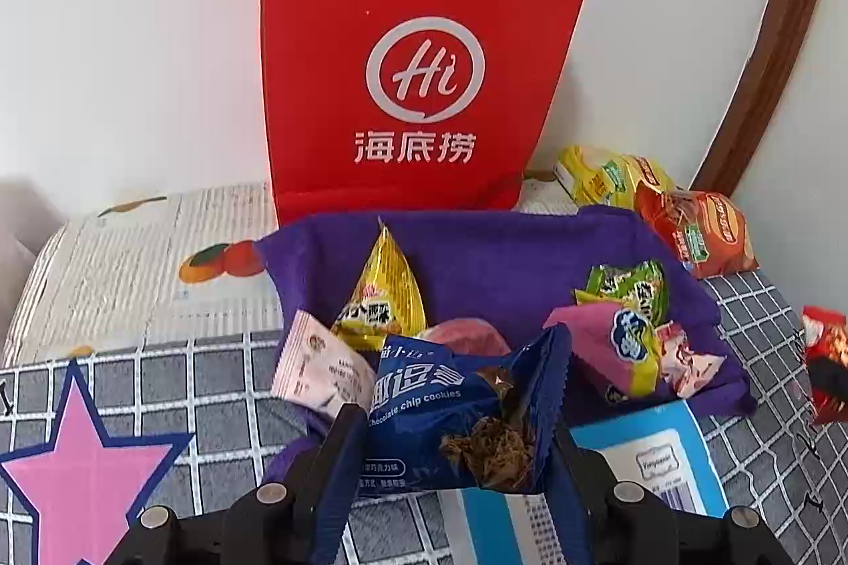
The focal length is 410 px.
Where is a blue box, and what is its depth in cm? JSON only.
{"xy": [656, 467], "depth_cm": 18.9}
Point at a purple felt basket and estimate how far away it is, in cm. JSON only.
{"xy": [496, 247], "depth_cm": 35.3}
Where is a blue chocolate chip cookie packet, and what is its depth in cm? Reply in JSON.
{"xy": [449, 401], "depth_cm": 10.5}
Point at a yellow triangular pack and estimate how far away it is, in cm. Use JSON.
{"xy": [382, 294], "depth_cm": 25.6}
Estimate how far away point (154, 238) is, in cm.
31.0
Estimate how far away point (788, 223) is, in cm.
49.8
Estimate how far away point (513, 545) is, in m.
0.157
